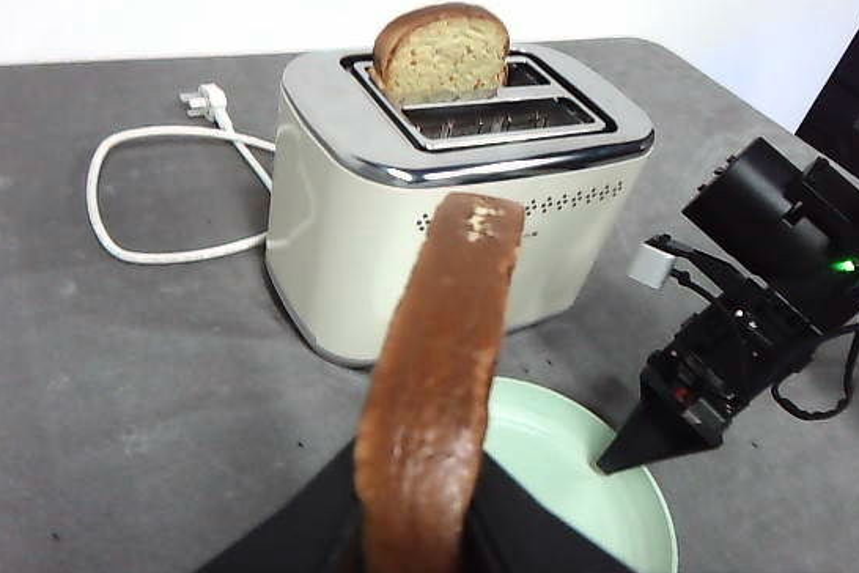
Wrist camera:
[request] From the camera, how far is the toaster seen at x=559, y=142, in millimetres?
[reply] about 450 millimetres
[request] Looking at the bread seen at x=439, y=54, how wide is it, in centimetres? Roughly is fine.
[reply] about 6 centimetres
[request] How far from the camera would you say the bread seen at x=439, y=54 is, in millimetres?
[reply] about 469 millimetres
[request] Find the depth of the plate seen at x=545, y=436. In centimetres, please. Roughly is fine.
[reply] about 48 centimetres
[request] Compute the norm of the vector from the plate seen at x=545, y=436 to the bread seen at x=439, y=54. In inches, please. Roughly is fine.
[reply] about 10 inches
